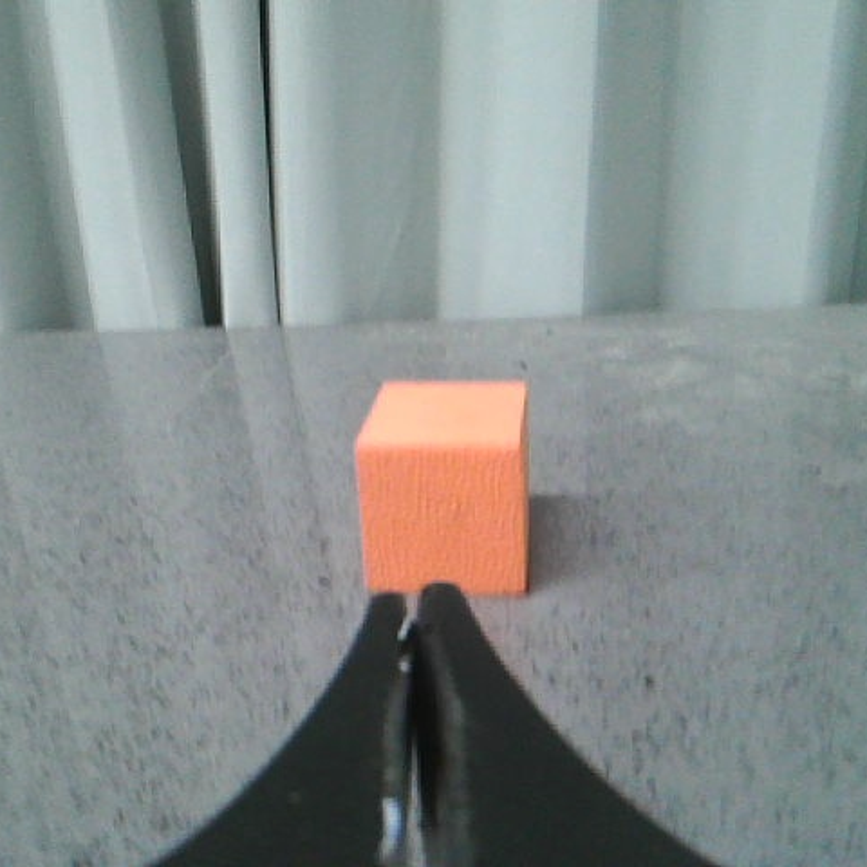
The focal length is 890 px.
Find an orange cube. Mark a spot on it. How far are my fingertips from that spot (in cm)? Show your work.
Where the fingertips would meet: pixel (434, 656), depth ≈ 11.7 cm
Orange cube: pixel (443, 456), depth ≈ 30.9 cm
Forward = object depth − fingertip depth = 30.9 − 11.7 = 19.2 cm
Right of the fingertips ≈ 0.8 cm
Down from the fingertips ≈ -1.7 cm
Straight-line distance = √(forward² + right² + down²) = √(19.2² + 0.8² + (-1.7)²) = 19.3 cm
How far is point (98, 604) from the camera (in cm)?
33.6
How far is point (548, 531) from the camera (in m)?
0.369
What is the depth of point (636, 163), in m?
0.630
